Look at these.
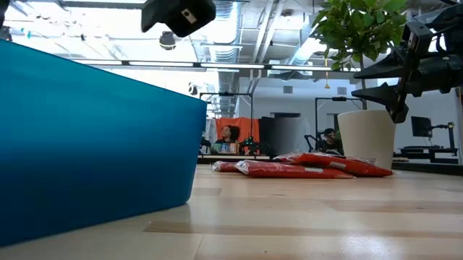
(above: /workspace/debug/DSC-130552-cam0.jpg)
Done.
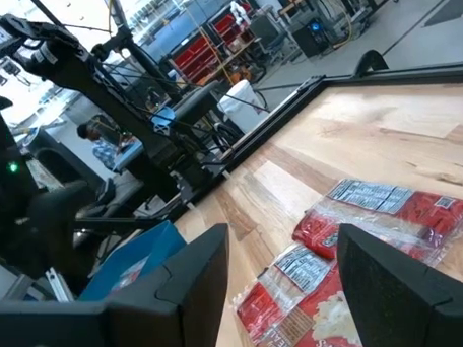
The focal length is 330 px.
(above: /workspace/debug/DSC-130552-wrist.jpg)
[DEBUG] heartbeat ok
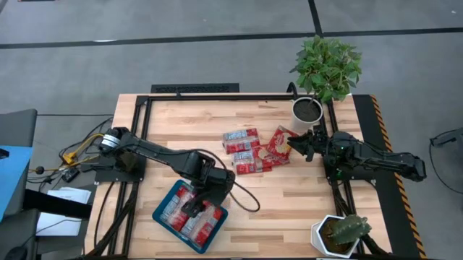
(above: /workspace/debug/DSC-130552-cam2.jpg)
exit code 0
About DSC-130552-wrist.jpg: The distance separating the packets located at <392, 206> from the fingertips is 10.8 inches.
